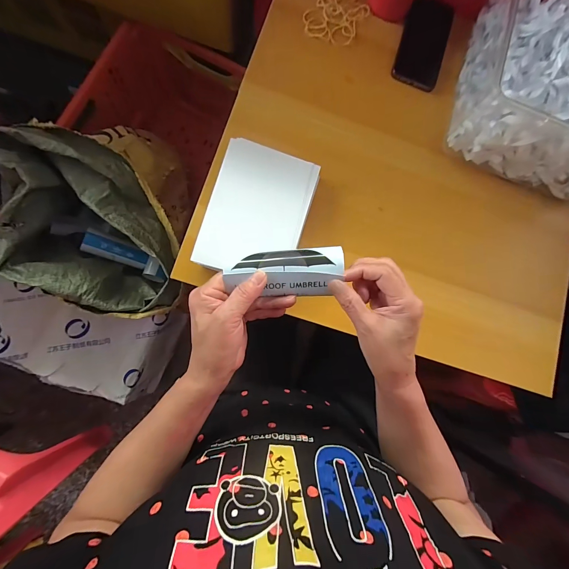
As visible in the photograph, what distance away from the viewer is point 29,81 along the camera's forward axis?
3.544 feet

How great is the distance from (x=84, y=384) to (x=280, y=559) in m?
0.67

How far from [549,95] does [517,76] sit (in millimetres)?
50

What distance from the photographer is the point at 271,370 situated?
1.812ft

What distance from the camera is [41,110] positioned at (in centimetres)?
113.6

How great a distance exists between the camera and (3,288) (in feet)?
2.24

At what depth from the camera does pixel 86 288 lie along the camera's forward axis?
1.842 ft

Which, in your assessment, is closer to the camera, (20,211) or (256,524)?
(256,524)

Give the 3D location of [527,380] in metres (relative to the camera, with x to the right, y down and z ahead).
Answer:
(0.373, 0.147, 0.455)

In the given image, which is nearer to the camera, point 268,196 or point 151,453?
point 151,453

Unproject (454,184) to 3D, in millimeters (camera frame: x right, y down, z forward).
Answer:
(271, -160, 475)

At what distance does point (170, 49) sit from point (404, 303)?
3.086 ft

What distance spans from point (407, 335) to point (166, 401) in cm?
24.3

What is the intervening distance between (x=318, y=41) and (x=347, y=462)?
23.40 inches

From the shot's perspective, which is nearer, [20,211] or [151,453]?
[151,453]

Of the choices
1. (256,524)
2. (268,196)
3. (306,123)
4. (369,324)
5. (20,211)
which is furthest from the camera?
(20,211)

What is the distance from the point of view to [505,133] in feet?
1.33

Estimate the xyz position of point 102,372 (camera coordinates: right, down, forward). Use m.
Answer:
(-0.423, 0.204, 0.689)

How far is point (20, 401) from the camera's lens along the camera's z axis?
2.746 feet

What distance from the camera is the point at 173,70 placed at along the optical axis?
34.40 inches

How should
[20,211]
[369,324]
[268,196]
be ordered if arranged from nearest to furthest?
[369,324] < [268,196] < [20,211]

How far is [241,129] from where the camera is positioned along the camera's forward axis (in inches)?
17.67

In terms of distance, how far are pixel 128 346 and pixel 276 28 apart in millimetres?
692
